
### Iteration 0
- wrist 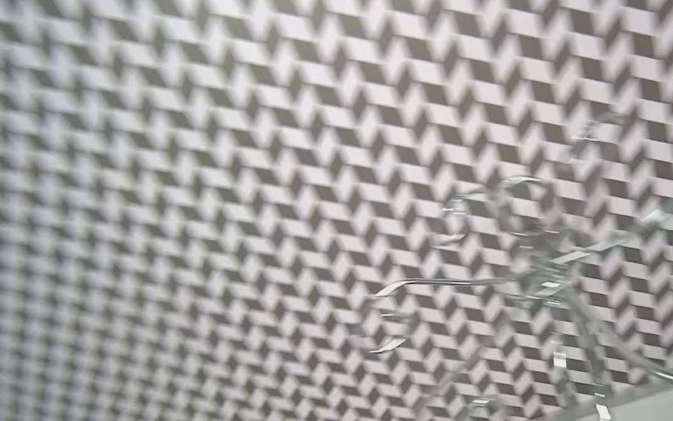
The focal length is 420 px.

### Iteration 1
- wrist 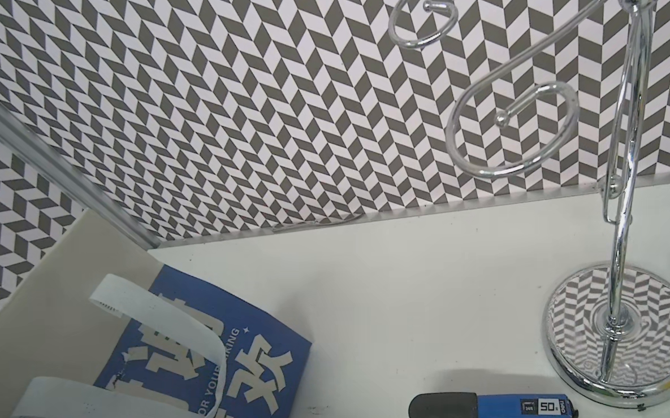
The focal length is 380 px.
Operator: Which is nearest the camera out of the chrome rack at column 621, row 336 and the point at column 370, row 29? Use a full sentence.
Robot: Between the chrome rack at column 621, row 336 and the point at column 370, row 29, the one closer to the camera is the chrome rack at column 621, row 336.
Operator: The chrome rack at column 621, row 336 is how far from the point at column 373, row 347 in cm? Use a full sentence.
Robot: The actual distance between the point at column 373, row 347 and the chrome rack at column 621, row 336 is close to 26.9 centimeters.
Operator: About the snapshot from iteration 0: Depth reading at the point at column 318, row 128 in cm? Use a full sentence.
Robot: Measured from the camera, the point at column 318, row 128 is 44.3 centimeters away.
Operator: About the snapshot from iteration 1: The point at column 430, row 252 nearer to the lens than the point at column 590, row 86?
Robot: No
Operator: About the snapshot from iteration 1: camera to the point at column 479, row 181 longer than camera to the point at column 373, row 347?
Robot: Yes
